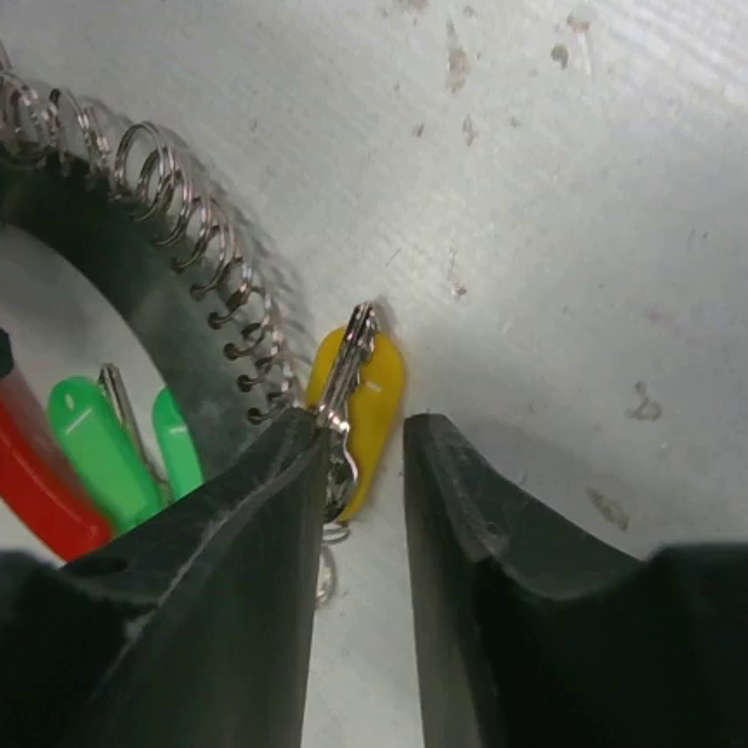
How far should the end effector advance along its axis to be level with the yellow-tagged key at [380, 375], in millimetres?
19 millimetres
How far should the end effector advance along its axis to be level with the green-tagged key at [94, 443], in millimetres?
26 millimetres
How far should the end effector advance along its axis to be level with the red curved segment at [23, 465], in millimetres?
24 millimetres
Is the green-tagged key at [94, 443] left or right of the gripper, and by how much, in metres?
0.074 metres to the left
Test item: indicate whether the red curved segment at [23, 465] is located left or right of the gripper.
left
